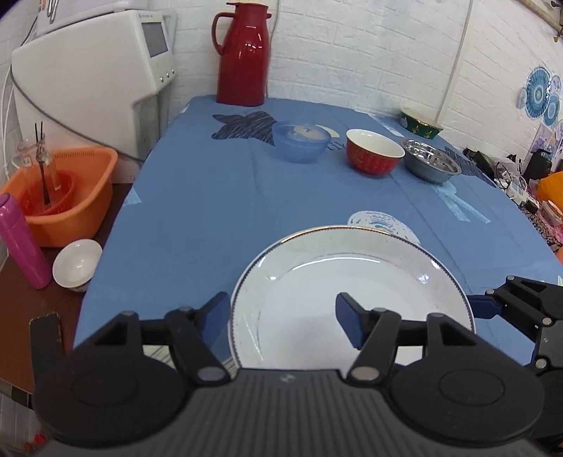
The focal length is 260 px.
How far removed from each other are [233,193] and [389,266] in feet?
0.703

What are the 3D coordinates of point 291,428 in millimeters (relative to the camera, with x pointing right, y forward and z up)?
(0, 42, -39)

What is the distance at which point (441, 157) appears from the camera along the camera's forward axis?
19.89 inches

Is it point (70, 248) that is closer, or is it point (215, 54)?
point (70, 248)

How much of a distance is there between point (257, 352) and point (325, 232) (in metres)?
0.104

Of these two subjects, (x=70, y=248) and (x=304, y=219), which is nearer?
(x=304, y=219)

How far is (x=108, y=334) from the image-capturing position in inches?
2.88

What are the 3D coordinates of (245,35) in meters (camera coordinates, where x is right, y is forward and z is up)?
(-0.113, 0.518, 0.504)

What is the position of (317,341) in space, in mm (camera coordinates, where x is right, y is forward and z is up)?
(18, 161, -71)

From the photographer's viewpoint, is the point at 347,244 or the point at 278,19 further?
the point at 278,19

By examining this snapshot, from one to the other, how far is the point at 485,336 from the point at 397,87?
849mm

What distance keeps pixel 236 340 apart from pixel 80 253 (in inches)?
16.97

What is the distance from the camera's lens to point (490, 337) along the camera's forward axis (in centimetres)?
21.7

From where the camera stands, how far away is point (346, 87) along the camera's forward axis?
75.2 centimetres

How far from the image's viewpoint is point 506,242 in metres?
0.375

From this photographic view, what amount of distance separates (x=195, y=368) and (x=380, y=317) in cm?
7.3

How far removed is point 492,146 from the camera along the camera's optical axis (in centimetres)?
97.6

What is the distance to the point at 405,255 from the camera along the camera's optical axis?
0.206m

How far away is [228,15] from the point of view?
0.474 meters

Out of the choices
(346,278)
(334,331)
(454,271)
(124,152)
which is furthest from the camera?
(124,152)

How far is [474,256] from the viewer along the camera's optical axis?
323 millimetres

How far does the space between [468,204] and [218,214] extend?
1.562 ft

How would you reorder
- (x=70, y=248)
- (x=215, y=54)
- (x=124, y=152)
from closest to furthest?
(x=70, y=248)
(x=124, y=152)
(x=215, y=54)
